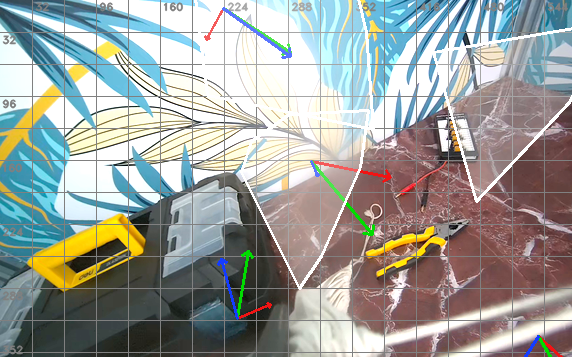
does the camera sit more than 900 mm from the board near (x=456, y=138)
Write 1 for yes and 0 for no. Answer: 0
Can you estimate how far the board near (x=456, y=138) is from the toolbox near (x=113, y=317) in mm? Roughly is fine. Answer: roughly 649 mm
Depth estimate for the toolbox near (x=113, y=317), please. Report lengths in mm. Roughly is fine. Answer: roughly 280 mm
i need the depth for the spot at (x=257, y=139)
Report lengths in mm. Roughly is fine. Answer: roughly 495 mm
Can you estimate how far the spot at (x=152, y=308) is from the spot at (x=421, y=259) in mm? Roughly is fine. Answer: roughly 379 mm
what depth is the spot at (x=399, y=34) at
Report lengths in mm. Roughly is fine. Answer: roughly 474 mm
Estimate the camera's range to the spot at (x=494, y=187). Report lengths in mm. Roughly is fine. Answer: roughly 406 mm
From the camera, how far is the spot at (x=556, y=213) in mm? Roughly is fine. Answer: roughly 343 mm
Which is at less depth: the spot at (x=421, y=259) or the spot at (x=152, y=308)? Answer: the spot at (x=152, y=308)
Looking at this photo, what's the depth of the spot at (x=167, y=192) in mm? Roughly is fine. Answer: roughly 494 mm
